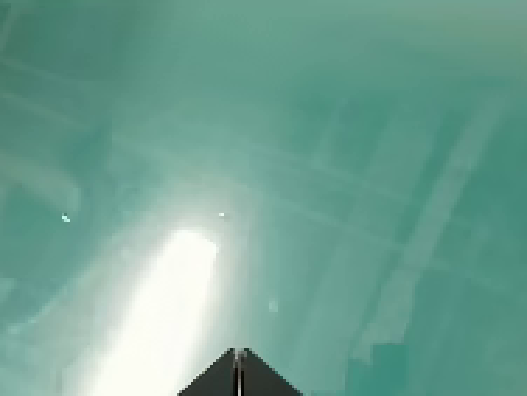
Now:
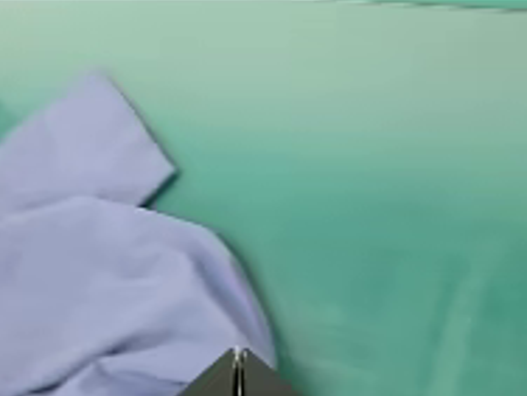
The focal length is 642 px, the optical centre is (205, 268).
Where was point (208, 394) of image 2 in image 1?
on the gripper
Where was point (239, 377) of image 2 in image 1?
on the gripper
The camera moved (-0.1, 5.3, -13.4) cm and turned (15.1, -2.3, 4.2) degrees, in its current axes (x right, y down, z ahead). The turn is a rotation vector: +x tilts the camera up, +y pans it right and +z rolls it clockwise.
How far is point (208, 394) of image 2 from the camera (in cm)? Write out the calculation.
Match in image 1: it moves with the camera, so can't triangulate
Depth ≈ 13.6 cm
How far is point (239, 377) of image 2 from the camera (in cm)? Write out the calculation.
Match in image 1: it moves with the camera, so can't triangulate
Depth ≈ 14.8 cm
